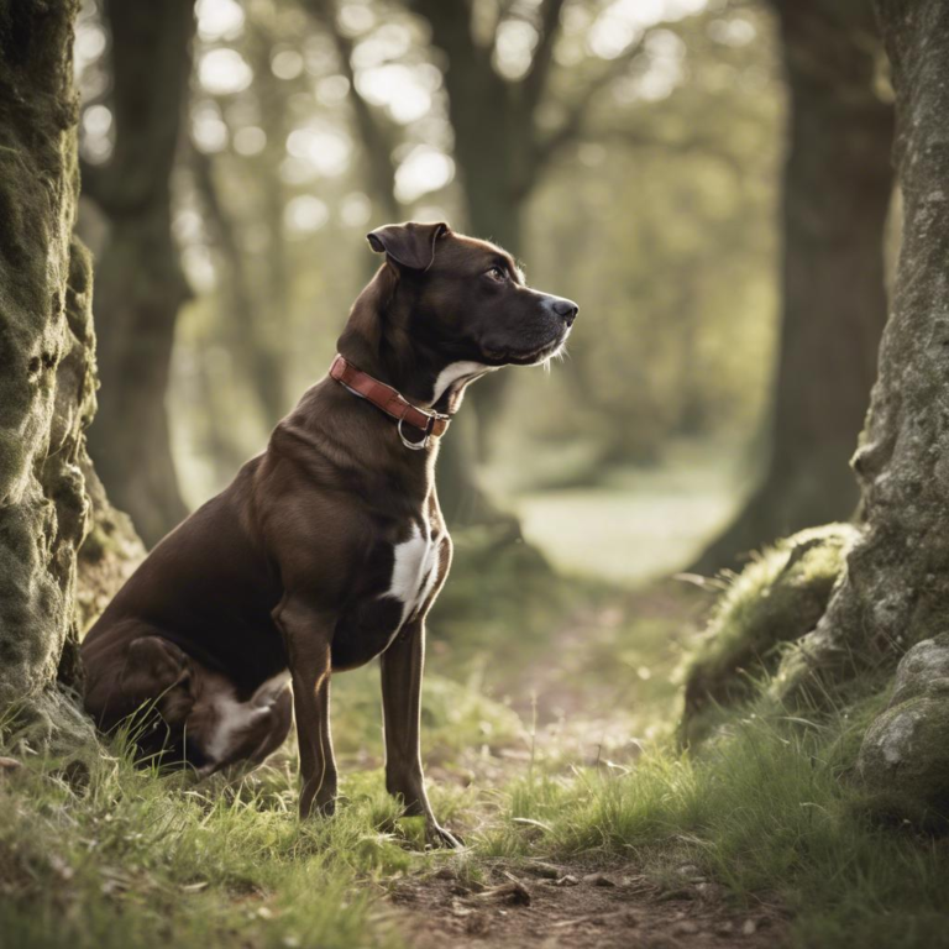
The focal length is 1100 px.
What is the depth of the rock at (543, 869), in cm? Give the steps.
Edges: (522, 865), (564, 874)
True span ≈ 15.6 cm
Span in the image = sqrt((564 - 522)^2 + (874 - 865)^2) = 43 px
Depth = focal length * true span / span in the image = 1100 * 15.6 / 43 = 399.1 cm
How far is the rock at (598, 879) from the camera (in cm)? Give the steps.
Edges: (582, 880), (614, 883)
True span ≈ 11.2 cm
Span in the image = sqrt((614 - 582)^2 + (883 - 880)^2) = 32 px
Depth = focal length * true span / span in the image = 1100 * 11.2 / 32 = 385.0 cm
